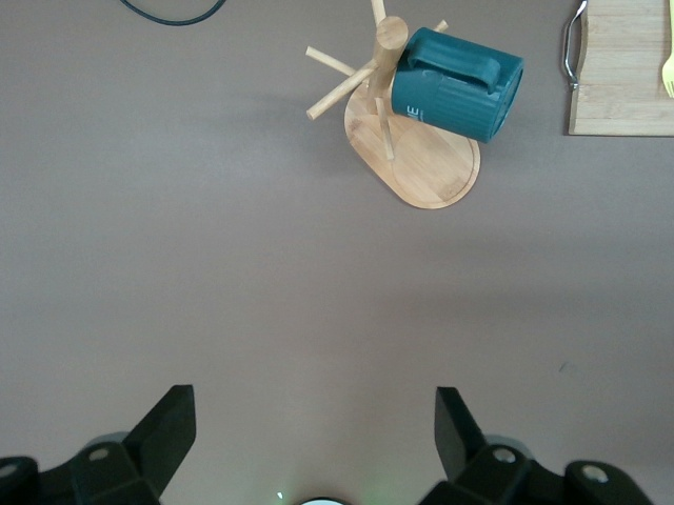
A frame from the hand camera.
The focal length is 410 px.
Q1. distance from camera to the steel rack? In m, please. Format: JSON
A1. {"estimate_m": null}

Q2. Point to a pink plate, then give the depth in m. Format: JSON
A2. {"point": null, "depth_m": null}

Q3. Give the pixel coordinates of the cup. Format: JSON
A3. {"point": [458, 71]}

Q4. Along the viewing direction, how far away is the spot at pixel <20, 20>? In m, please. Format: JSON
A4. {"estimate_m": 0.586}

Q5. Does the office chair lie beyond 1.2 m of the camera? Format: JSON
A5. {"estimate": null}

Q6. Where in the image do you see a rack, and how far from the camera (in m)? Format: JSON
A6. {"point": [405, 136], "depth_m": 0.588}

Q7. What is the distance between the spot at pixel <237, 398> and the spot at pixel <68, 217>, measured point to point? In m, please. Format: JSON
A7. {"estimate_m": 0.391}

